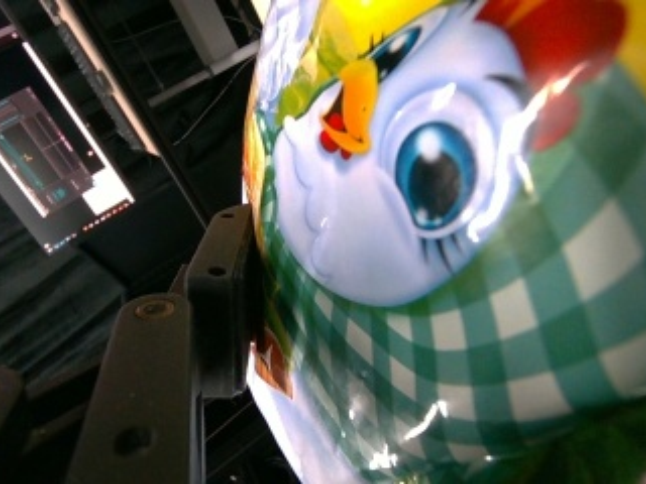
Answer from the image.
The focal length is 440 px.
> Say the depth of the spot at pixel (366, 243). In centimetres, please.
About 6.8 cm.
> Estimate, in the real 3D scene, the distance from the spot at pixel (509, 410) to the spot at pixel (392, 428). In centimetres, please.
Around 2.0 cm, point to point.
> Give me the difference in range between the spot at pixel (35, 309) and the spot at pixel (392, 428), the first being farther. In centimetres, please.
194.5 cm.
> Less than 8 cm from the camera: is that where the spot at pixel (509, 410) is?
Yes
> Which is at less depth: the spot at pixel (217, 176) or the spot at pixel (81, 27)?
It looks like the spot at pixel (81, 27) is nearer.
